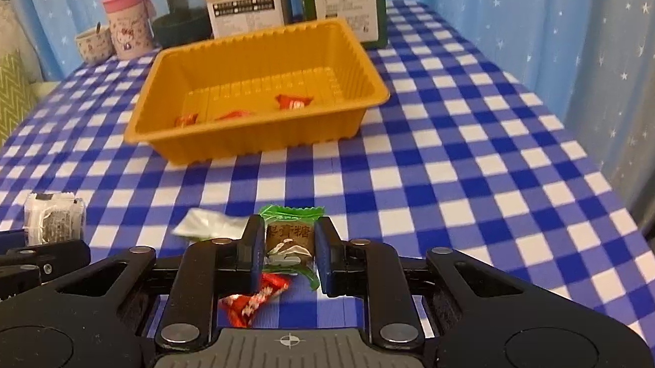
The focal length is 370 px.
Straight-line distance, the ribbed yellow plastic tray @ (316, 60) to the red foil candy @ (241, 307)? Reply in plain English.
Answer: They're about 37.0 centimeters apart.
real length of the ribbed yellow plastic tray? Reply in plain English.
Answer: Probably 27.3 centimeters.
